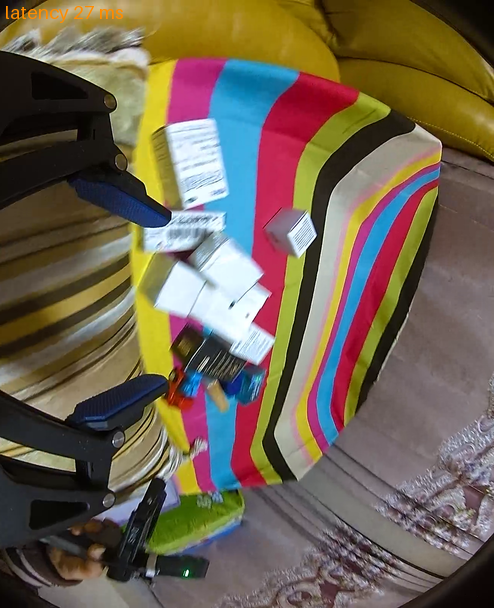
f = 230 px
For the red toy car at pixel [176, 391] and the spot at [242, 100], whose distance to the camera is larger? The red toy car at pixel [176, 391].
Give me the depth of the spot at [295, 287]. 347 millimetres or so.
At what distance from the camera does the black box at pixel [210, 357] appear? I'd say 238 millimetres.
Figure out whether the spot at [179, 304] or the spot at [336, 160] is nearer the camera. The spot at [179, 304] is the nearer one.
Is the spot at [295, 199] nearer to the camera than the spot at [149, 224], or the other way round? It's the spot at [149, 224].
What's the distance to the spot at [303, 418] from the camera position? Maybe 629 millimetres.
